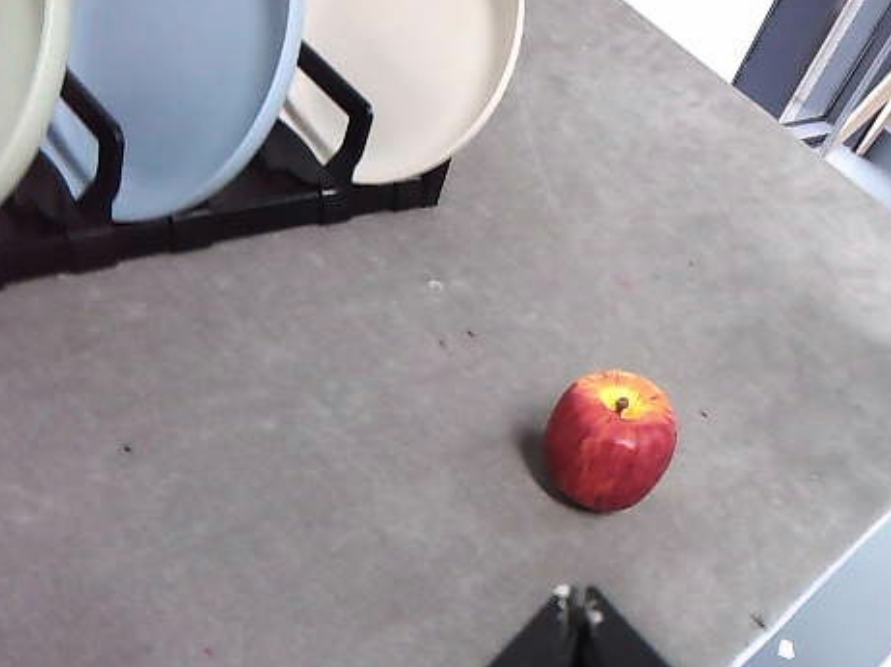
- whats the distance gripper tips -> the apple @ column 612, row 430
Give it in m. No need to be exact. Tell me briefly.
- My estimate: 0.32 meters.
- Need to align with the rack @ column 47, row 232: what's my horizontal and vertical correction? Give it in m. No need to be exact. Answer in a sentence.
- The move is 0.27 meters to the left and 0.01 meters up.
- how far forward along the tool axis is the rack @ column 47, row 232 relative to the finger tips
Give it in m. No need to be exact. Answer in a sentence.
- The rack @ column 47, row 232 is 0.35 meters ahead.
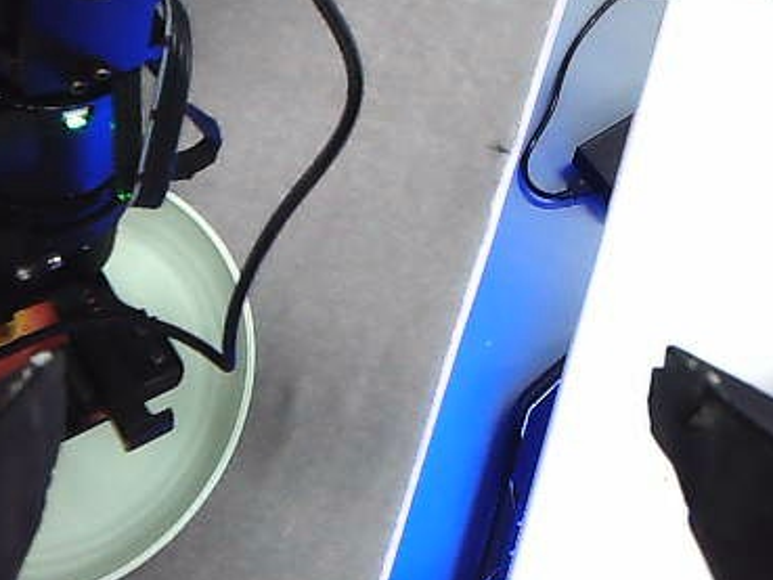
- whats the distance gripper tips -> the white base plate @ column 120, row 503
Give it in m. No need to be exact. Tell me briefly.
- My estimate: 0.33 meters.
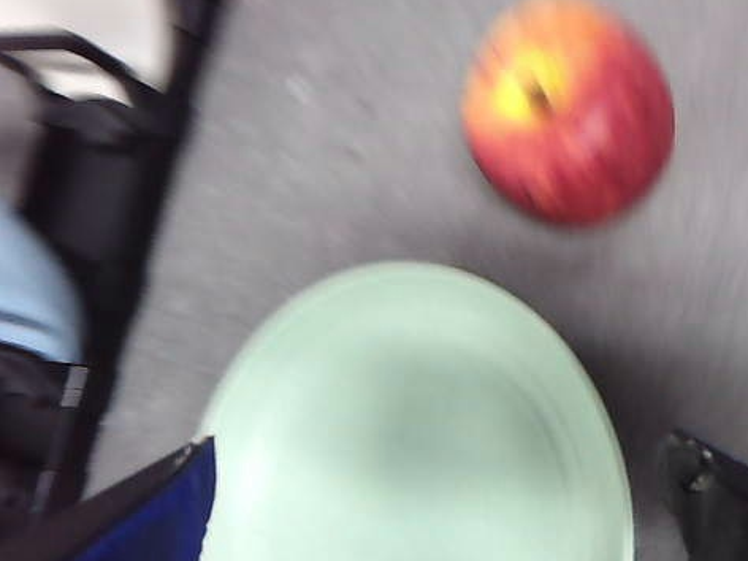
- whats the distance gripper tips -> the green plate @ column 420, row 531
Give it in m. No need to be exact. Tell me briefly.
- My estimate: 0.19 meters.
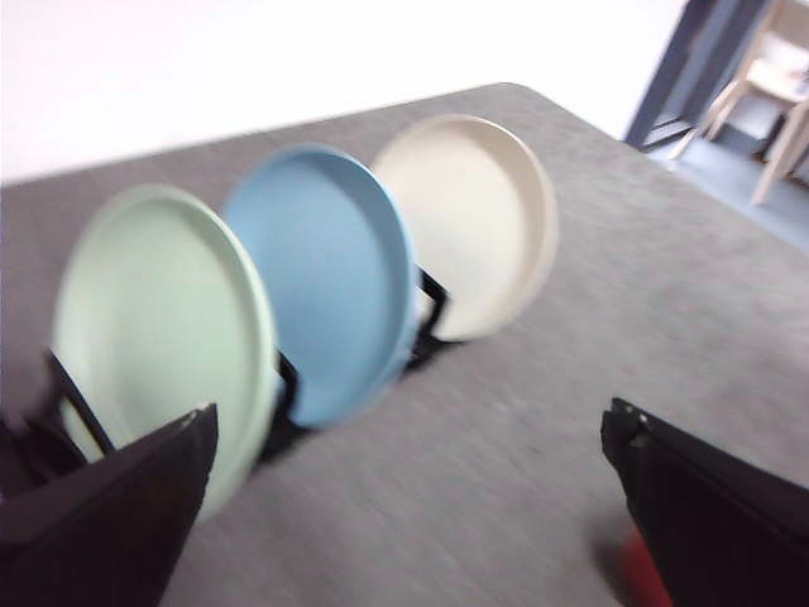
- whats the distance gripper tips -> the green plate @ column 164, row 331
Give it in m. No need to be exact. Tell me briefly.
- My estimate: 0.31 meters.
